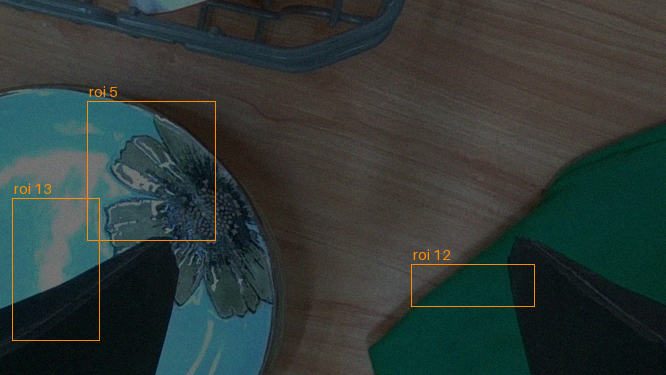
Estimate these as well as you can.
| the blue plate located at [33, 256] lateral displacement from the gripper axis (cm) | left 15.4 |
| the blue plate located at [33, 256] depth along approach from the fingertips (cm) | 7.3 |
